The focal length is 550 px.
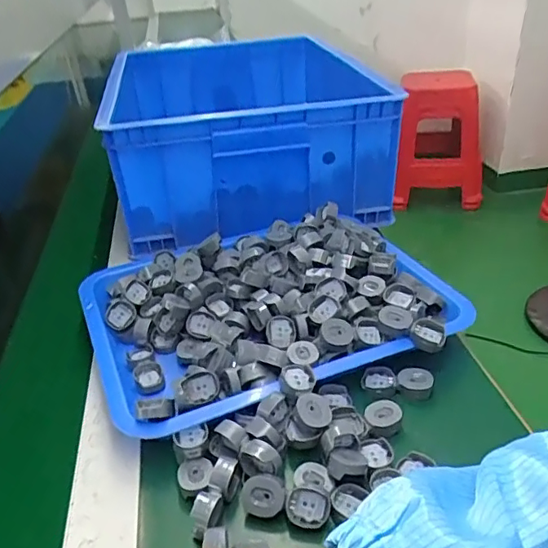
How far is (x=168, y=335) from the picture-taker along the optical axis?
51.7 centimetres

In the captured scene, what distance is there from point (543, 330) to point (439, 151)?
122.8 cm

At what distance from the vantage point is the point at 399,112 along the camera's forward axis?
0.631 m

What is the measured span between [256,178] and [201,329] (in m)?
0.220

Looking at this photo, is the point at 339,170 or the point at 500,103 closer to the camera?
the point at 339,170

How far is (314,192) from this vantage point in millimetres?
674

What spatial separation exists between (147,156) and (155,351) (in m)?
0.229

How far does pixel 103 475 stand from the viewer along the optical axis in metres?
0.404

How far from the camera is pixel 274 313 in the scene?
0.494m

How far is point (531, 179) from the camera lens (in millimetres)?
2428

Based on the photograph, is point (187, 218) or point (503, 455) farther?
point (187, 218)

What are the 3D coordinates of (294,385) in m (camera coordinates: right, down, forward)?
(0.016, 0.086, 0.422)

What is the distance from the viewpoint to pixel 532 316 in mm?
1630

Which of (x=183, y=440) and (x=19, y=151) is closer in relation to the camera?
(x=183, y=440)

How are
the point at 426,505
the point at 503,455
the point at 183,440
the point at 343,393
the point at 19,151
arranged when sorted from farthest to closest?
the point at 19,151 > the point at 343,393 > the point at 183,440 > the point at 503,455 > the point at 426,505

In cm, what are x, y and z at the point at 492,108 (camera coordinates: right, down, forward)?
(88.7, -67.1, 223.5)

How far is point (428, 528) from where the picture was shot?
26.3 centimetres

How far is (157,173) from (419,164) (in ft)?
5.638

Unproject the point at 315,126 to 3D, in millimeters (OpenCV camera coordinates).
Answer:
(48, -168, 627)

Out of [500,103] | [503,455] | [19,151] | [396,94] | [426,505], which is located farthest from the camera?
[500,103]

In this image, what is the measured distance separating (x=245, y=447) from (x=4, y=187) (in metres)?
1.418

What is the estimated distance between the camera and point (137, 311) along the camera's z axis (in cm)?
53.5

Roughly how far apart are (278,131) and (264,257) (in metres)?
0.155
